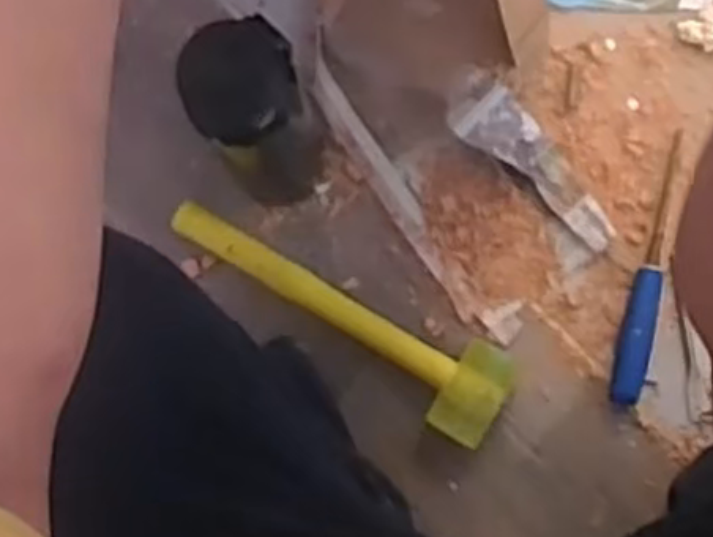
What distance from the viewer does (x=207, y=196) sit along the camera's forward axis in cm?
96.0

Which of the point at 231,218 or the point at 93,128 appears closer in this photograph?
the point at 93,128

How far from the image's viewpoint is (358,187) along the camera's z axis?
37.14 inches

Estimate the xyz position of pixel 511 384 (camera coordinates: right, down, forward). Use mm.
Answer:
(130, 97, 906)

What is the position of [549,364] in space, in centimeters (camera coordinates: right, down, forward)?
(16.2, 8.0, 91.1)

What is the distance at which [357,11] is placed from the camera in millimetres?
959

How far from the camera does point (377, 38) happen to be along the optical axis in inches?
37.73

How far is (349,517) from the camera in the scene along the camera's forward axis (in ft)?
1.681

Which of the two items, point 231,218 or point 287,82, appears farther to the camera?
point 231,218

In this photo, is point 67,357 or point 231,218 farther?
point 231,218

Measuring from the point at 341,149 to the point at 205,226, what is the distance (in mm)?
137

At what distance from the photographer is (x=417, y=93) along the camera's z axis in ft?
3.131

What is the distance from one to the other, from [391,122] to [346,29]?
3.54 inches

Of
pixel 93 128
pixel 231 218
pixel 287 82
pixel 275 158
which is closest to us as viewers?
pixel 93 128

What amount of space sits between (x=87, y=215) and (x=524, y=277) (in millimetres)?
649

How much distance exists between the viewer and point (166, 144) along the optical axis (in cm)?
95.9

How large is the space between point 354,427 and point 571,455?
7.30 inches

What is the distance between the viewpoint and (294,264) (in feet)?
2.972

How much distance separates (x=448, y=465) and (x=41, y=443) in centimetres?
60.4

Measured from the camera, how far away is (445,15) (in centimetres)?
95.3

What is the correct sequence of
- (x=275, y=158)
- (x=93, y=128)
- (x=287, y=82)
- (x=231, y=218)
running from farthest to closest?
(x=231, y=218) → (x=275, y=158) → (x=287, y=82) → (x=93, y=128)

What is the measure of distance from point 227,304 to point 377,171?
171mm

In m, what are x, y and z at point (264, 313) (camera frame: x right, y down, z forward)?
(-0.079, 0.039, 0.936)
